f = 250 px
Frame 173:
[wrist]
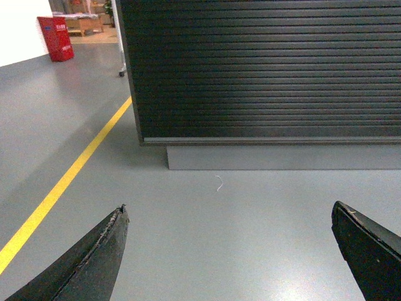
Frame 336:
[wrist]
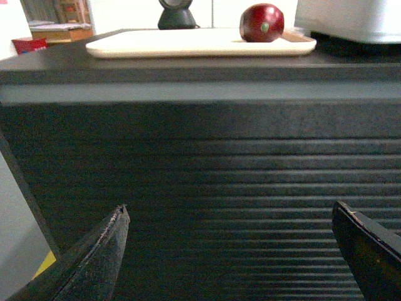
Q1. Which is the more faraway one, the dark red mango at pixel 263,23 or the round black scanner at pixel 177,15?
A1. round black scanner

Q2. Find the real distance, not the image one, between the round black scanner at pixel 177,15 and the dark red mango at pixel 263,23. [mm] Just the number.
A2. 385

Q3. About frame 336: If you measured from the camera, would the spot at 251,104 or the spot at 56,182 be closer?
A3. spot at 251,104

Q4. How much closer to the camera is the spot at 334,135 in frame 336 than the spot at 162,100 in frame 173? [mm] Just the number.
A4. 616

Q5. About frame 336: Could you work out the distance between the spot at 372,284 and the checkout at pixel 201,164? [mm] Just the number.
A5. 254

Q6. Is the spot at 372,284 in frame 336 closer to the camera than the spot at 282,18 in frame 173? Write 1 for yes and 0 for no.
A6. 1

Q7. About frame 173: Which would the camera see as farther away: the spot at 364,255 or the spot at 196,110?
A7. spot at 196,110

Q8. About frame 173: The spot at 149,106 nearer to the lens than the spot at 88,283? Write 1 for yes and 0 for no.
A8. 0

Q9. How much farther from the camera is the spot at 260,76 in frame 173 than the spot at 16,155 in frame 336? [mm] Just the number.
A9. 526

